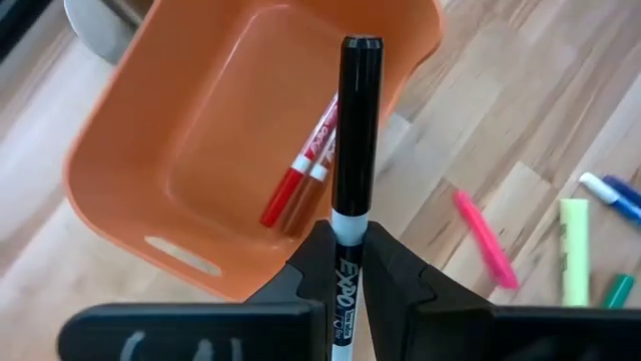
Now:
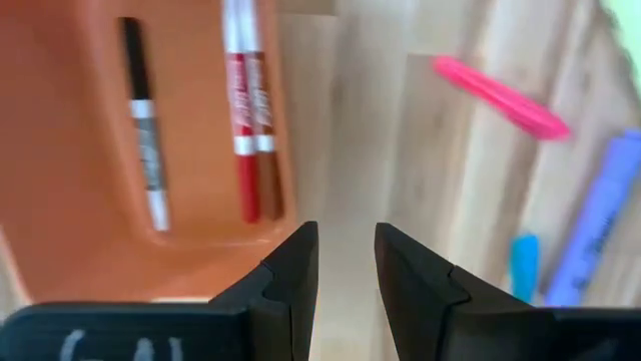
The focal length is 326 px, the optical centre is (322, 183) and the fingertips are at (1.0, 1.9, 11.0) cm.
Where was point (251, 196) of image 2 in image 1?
[277, 204]
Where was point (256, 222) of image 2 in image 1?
[269, 225]
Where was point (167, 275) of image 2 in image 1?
[160, 222]
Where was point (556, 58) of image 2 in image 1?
[526, 234]
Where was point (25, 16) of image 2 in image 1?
out of view
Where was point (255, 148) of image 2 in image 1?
[308, 171]
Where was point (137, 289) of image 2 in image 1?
[133, 219]
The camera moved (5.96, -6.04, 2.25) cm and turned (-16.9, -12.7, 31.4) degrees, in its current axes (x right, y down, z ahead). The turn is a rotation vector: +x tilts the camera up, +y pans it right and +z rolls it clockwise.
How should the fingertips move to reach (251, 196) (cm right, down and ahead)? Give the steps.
In image 1: (277, 204)
Lens distortion: small
Without the rotation = (277, 204) rotated by (16.9, 12.7, -31.4) degrees = (338, 112)
Parallax in x = 338 - 251 = 87 px
Pixels from centre = 338 - 322 = 16 px
Depth = (focal length * move right - pixels from centre * move ahead) / parallax = (326 * 5.96 - 16 * 2.25) / 87 = (1942.96 - 36) / 87 = 1906.96 / 87 = 21.9 cm
Right of the camera = (x - centre x) * depth / focal length = (251 - 322) * 21.9 / 326 = -4.8 cm
Down from the camera = (y - centre y) * depth / focal length = (196 - 183) * 21.9 / 326 = 0.9 cm
Offset = (right, down, depth) - fingertips = (-4.8, 0.9, 21.9) - (1.0, 1.9, 11.0) = (-5.8, -1.0, 10.9) cm
Between the fingers? no
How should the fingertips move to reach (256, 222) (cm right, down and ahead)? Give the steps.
In image 1: (269, 225)
Lens distortion: small
Without the rotation = (269, 225) rotated by (16.9, 12.7, -31.4) degrees = (342, 134)
Parallax in y = 134 - 222 = -88 px
Pixels from centre = 134 - 183 = -49 px
Depth = (focal length * move down - pixels from centre * move ahead) / parallax = (326 * (-6.04) - (-49) * 2.25) / (-88) = (-1969.04 - (-110.25)) / (-88) = -1858.79 / (-88) = 21.1 cm
Right of the camera = (x - centre x) * depth / focal length = (256 - 322) * 21.1 / 326 = -4.3 cm
Down from the camera = (y - centre y) * depth / focal length = (222 - 183) * 21.1 / 326 = 2.5 cm
Offset = (right, down, depth) - fingertips = (-4.3, 2.5, 21.1) - (1.0, 1.9, 11.0) = (-5.3, 0.6, 10.1) cm
Between the fingers? no
